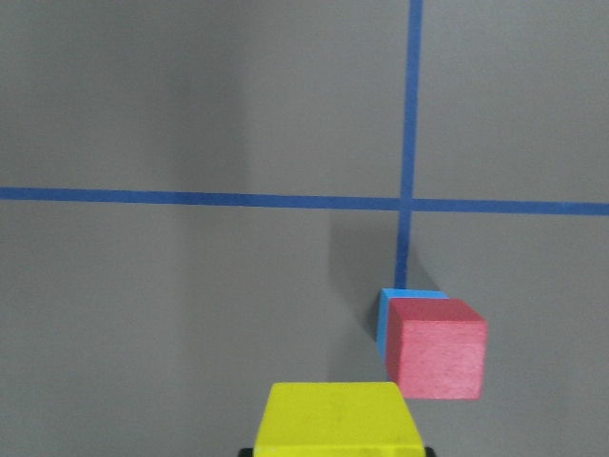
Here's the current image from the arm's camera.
1. If this photo were printed on thin paper, held up to a light and viewed from the back, on which side would the red block near (436,337) be: right or left?
left
2. Suppose a laser rangefinder on the camera measures both. Which reflection returns later, the yellow block near (314,419) or the red block near (436,337)?
the red block
3. Reading the photo as a north-up map, which of the blue block near (387,294) or the yellow block near (314,419) would you reach first when walking in from its northern edge?
the blue block
4. If this photo were cropped to just its left half, would most of the red block near (436,337) survive the crop?
no
5. Measuring distance in pixels from the image's bottom edge, which of the blue block near (387,294) or the yellow block near (314,419) is closer?
the yellow block
